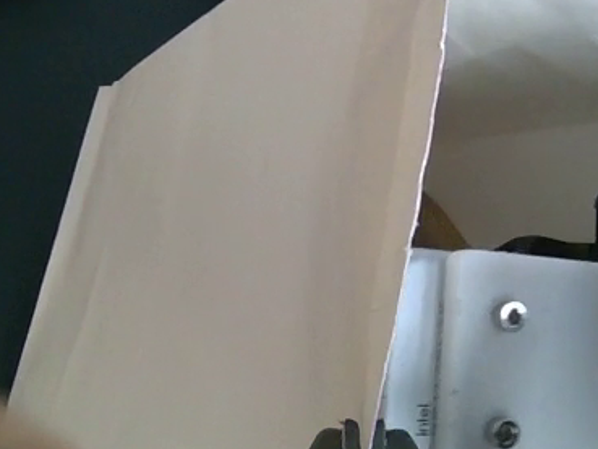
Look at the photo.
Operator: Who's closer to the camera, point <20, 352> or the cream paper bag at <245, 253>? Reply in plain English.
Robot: Of point <20, 352> and the cream paper bag at <245, 253>, the camera is closer to the cream paper bag at <245, 253>.
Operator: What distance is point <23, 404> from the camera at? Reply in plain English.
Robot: The camera sees point <23, 404> at a depth of 13 in.
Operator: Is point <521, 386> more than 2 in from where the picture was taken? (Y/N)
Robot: Y.
